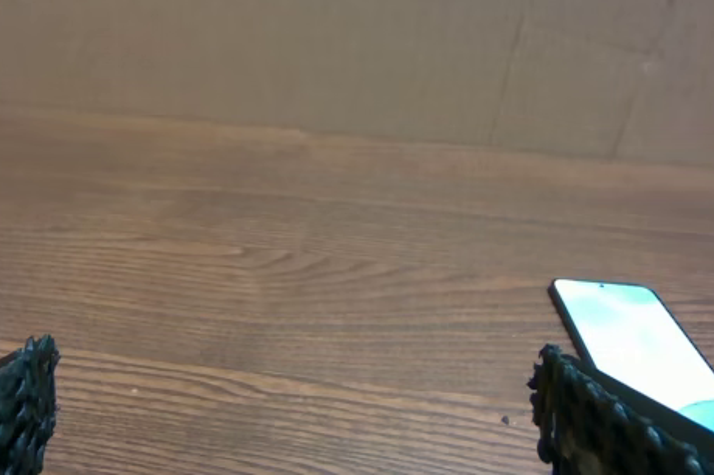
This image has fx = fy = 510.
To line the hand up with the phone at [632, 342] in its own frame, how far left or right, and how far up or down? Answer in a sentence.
The sideways and vertical offset from the gripper's axis to the phone at [632, 342] is 21.7 centimetres right and 15.8 centimetres down.
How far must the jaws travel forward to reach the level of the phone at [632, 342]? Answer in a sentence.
Along where the gripper points, the separation between its tips and the phone at [632, 342] is 18.2 centimetres.
